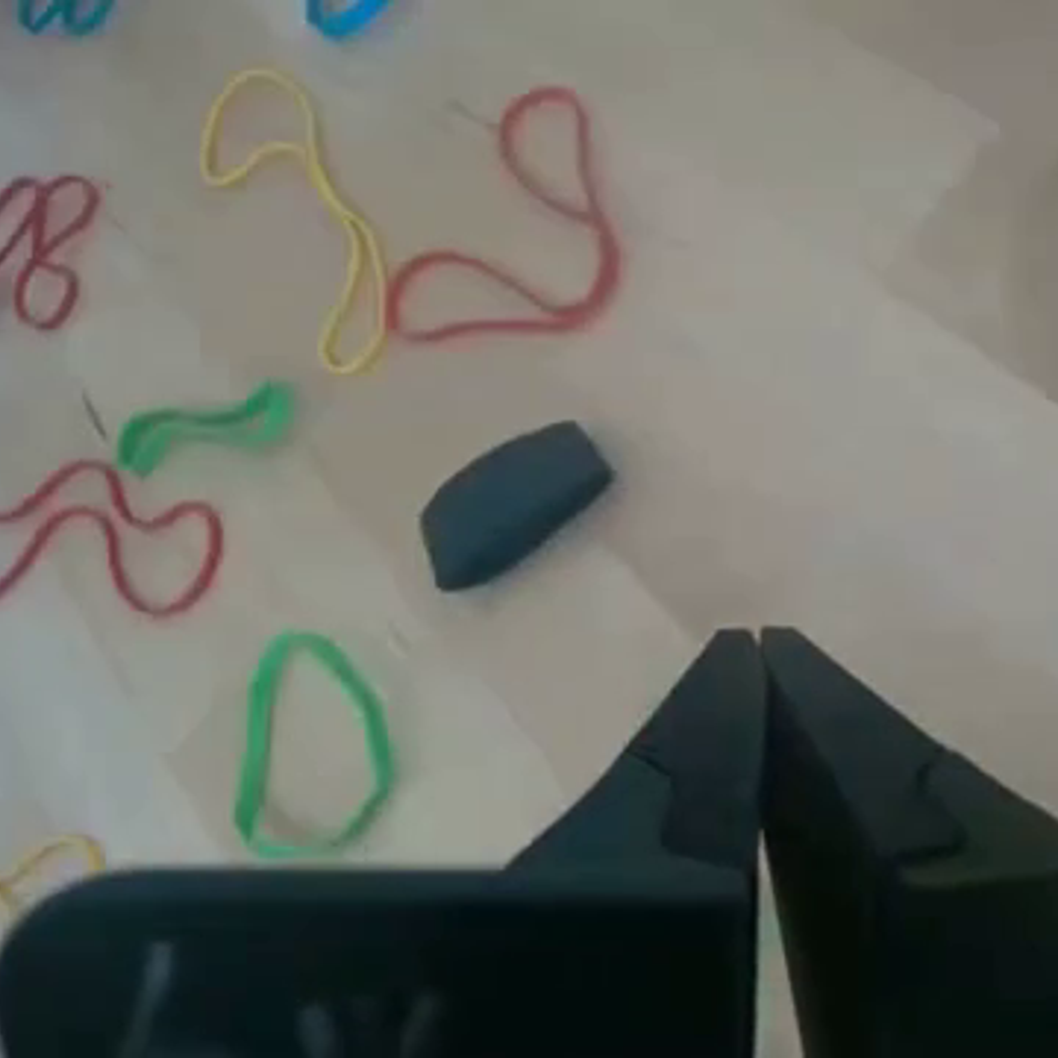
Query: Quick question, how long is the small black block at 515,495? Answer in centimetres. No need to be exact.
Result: 5 cm, roughly.
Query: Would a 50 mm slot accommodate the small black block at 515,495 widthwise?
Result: Yes
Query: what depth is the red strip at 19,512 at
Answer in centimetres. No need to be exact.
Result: Around 34 cm.
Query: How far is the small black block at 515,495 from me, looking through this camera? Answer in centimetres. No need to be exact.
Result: Approximately 24 cm.
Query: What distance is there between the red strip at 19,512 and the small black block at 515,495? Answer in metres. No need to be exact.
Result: Best guess: 0.22 m.
